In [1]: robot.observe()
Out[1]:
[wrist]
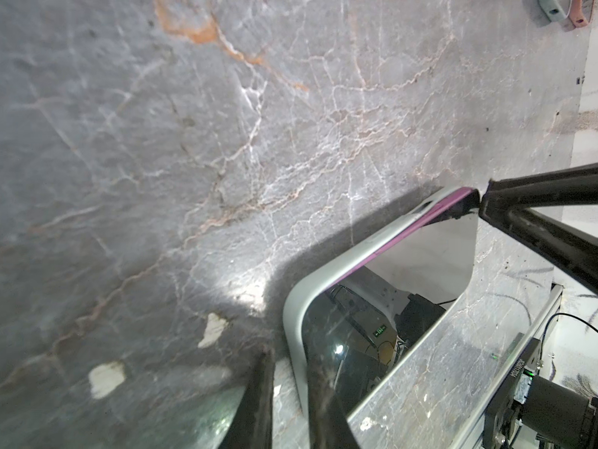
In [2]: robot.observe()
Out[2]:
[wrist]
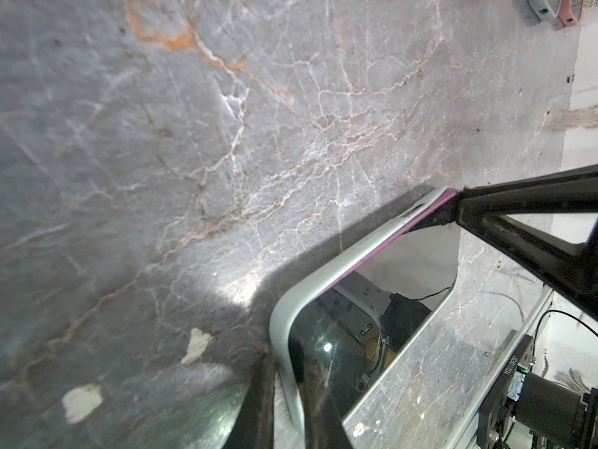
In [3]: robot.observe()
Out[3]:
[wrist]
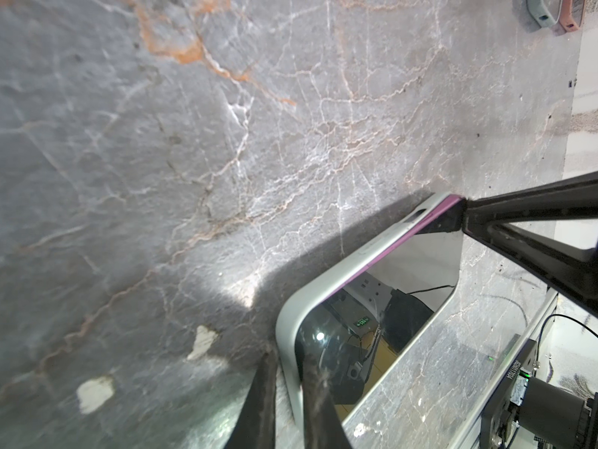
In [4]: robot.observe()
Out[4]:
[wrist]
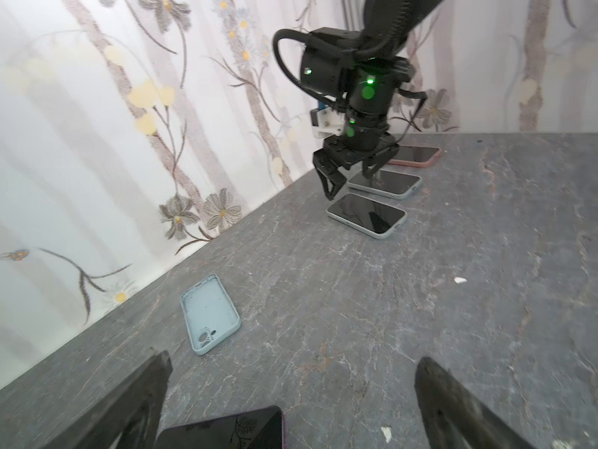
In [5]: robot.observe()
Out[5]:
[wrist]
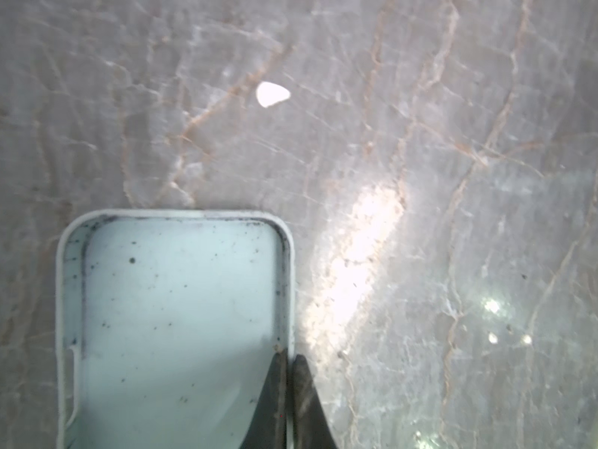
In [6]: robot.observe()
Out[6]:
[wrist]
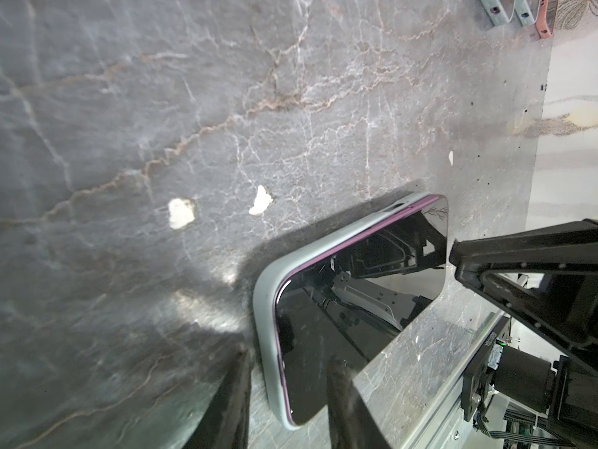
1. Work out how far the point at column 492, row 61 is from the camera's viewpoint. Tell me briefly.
25.5 centimeters.
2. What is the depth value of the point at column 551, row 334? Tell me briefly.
The depth is 14.9 centimeters.
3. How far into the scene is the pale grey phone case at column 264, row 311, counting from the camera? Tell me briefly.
Approximately 9.2 centimeters.
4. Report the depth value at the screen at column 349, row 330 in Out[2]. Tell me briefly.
Somewhere near 11.4 centimeters.
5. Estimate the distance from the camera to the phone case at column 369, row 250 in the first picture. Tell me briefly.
Depth: 11.1 centimeters.
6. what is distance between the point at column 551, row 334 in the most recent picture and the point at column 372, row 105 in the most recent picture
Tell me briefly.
Close to 15.9 centimeters.
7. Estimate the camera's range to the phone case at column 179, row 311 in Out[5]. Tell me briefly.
It's about 9.1 centimeters away.
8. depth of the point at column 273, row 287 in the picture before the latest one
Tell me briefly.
Depth: 9.8 centimeters.
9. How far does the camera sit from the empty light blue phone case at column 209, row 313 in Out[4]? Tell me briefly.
It's 41.2 centimeters away.
